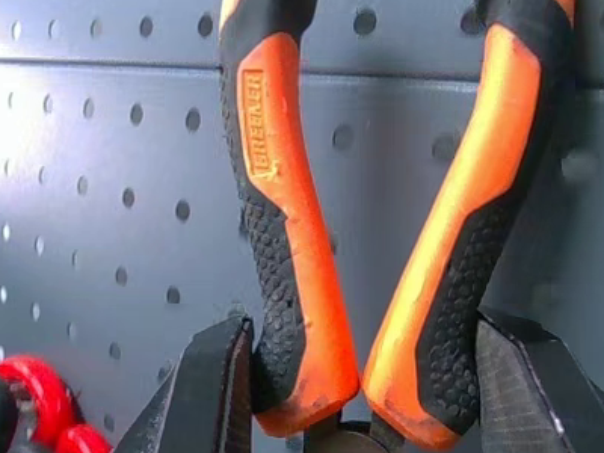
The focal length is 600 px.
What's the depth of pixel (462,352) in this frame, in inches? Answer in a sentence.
Pixel (462,352) is at a depth of 3.3 inches.
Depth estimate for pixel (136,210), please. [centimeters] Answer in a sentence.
From the lens, pixel (136,210) is about 16.8 centimeters away.
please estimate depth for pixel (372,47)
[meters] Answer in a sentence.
The camera sees pixel (372,47) at a depth of 0.126 meters.
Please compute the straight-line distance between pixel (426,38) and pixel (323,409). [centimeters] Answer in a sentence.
Measured in 3D, the distance from pixel (426,38) to pixel (323,409) is 7.5 centimeters.
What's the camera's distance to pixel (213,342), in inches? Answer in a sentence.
In camera coordinates, pixel (213,342) has a depth of 3.3 inches.
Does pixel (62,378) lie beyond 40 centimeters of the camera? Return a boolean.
False
